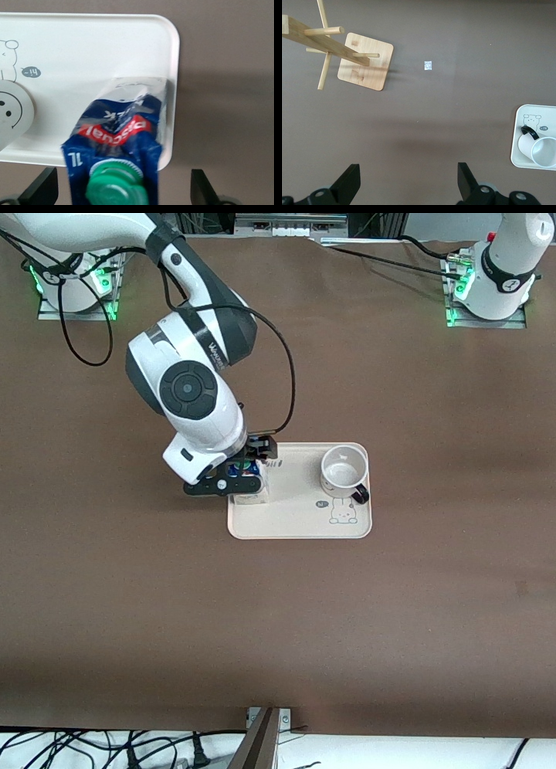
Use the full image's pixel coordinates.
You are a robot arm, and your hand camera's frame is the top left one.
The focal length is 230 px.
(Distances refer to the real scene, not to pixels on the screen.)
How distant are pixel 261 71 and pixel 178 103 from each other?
114mm

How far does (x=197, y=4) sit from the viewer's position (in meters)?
0.270

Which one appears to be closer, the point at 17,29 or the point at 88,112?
the point at 88,112

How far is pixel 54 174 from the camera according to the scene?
0.148 metres

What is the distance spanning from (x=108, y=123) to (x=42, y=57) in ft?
0.645

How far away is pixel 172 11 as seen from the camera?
276 mm

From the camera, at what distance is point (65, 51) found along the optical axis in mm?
305

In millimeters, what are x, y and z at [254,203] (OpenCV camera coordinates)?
(178, 153, 344)

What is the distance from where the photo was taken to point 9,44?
1.021 feet

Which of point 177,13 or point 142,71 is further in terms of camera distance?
point 142,71

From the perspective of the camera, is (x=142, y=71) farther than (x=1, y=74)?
No

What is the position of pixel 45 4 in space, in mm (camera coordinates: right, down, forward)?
(-119, -128, 290)

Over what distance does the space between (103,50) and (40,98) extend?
0.119 m

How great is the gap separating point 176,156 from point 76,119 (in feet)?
0.512

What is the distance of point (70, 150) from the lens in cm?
13.2

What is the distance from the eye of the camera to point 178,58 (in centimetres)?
29.1

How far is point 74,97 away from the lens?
1.061 feet
